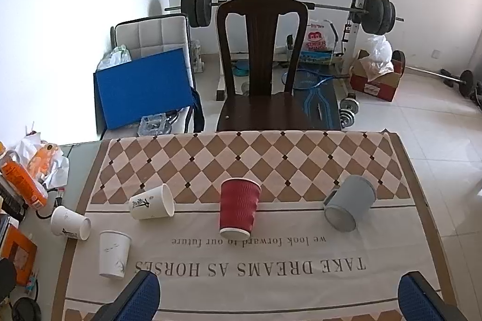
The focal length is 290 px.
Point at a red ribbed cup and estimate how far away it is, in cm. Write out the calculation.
Location: (240, 193)
Edges: (236, 239), (241, 178)
Size in pixels = √((241 − 236)² + (239 − 178)²) = 61 px
True size ≈ 12.5 cm
Distance from the camera = focal length × true size ÷ size in pixels = 290 × 12.5 ÷ 61 = 59.4 cm
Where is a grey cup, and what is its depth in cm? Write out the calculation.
Location: (349, 201)
Edges: (332, 225), (365, 178)
Size in pixels = √((365 − 332)² + (225 − 178)²) = 57 px
True size ≈ 12.4 cm
Distance from the camera = focal length × true size ÷ size in pixels = 290 × 12.4 ÷ 57 = 63.1 cm
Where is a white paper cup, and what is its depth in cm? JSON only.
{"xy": [114, 243], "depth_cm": 50.2}
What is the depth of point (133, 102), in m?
1.16
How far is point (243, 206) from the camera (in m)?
0.57
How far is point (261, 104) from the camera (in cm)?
142.1
